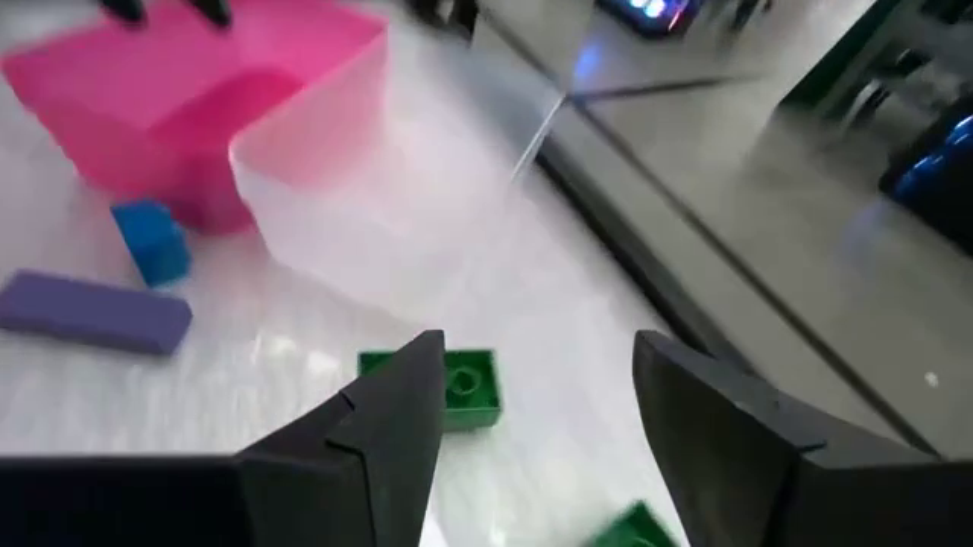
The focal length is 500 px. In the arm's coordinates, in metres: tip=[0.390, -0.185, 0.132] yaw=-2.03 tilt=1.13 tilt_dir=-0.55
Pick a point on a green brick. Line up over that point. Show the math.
Green brick: at (462, 385)
Going straight down, the gripper lands at: (447, 535)
Gap right in the picture: about 0.001 m
Gap up in the picture: about 0.061 m
Picture right, in the arm's axes = (cos(yaw), sin(yaw)) = (cos(-2.03), sin(-2.03)) = (-0.443, -0.896)
Picture up, in the arm's axes = (-sin(yaw), cos(yaw)) = (0.896, -0.443)
Move = gap right * picture right + gap up * picture up = 0.001 * (-0.443, -0.896) + 0.061 * (0.896, -0.443) = (0.054, -0.028) m
Target = tip + move = (0.390, -0.185) + (0.054, -0.028) = (0.444, -0.213) m
Length of the move = sqrt(0.054^2 + (-0.028)^2) = 0.061 m
Lined up to begin with (within 0.02 m)? 0.061 >= 0.02, so no
